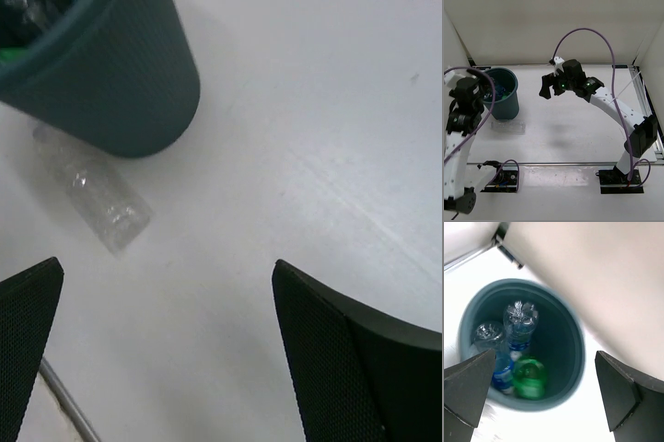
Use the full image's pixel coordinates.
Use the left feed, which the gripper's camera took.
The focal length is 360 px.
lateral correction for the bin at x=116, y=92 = left
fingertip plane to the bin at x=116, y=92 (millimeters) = 189
